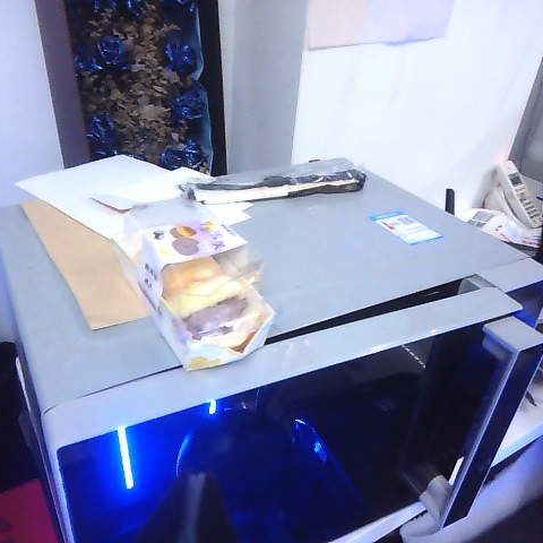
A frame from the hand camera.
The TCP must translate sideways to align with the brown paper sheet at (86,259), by 12.9 centimetres to the left.
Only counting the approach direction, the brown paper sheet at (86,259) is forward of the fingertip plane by 32.0 centimetres.
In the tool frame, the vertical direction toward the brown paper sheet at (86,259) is down.
